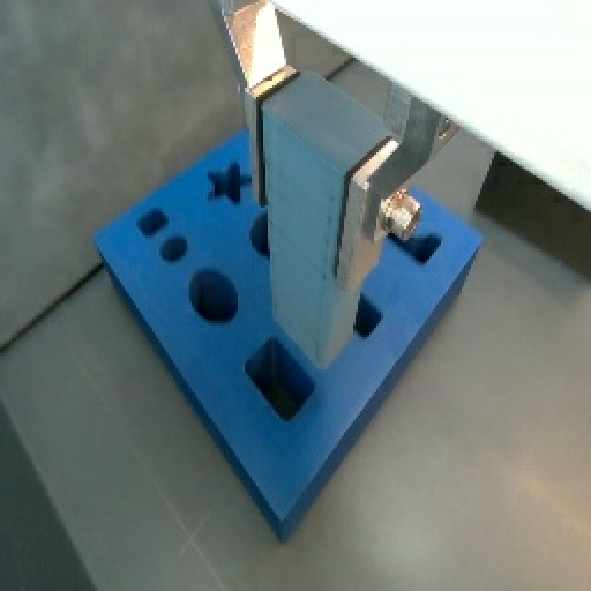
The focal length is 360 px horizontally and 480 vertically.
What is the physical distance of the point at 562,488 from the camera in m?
0.246

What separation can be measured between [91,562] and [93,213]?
22.4cm

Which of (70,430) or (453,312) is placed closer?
(70,430)

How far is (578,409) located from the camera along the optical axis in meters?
0.273

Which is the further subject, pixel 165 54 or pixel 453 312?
pixel 165 54

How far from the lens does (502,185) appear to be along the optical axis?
0.349 meters

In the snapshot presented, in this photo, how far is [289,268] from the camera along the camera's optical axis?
0.164m

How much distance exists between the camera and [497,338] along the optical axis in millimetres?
304

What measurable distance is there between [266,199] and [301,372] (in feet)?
0.366

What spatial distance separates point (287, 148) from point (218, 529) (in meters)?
0.194

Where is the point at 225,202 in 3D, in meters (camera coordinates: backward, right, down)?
(-0.313, -0.055, -0.062)

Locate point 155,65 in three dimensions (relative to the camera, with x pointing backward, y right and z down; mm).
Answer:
(-368, -136, -179)

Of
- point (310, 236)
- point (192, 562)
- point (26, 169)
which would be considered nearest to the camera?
point (310, 236)

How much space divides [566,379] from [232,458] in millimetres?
264

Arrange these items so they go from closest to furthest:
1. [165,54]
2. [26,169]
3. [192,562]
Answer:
[192,562], [26,169], [165,54]

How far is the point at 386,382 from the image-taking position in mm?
246

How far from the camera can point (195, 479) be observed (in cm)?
25.1

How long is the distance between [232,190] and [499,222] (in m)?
0.272

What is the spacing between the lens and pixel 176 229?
297mm

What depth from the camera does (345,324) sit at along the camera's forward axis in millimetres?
174

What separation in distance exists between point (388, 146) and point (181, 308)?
186 mm

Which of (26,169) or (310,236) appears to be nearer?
(310,236)

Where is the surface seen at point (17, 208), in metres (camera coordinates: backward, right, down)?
(-0.304, -0.230, -0.057)
